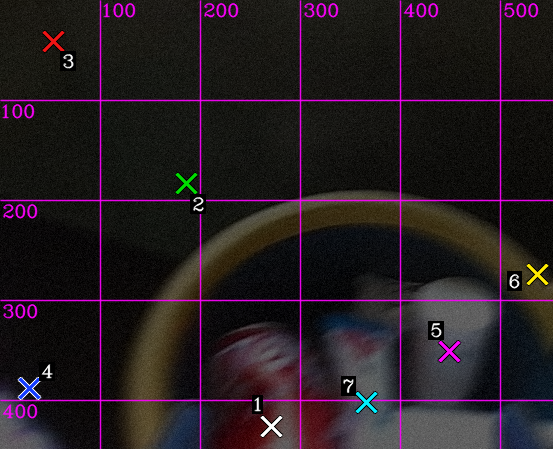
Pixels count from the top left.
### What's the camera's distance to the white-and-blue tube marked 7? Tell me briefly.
About 22.7 centimeters from the camera.

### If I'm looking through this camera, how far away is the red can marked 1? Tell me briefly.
Close to 20.8 centimeters.

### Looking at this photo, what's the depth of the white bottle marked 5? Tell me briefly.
About 25.5 centimeters from the camera.

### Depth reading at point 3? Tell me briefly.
57.9 centimeters.

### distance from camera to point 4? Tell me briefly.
About 81.7 centimeters.

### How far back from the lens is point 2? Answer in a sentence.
It's 74.1 centimeters away.

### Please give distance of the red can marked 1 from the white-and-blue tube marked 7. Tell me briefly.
Straight line: 5.1 centimeters.

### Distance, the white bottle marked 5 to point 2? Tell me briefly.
Close to 55.5 centimeters.

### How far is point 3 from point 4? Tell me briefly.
~62.1 centimeters

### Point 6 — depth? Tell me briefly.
24.3 centimeters or so.

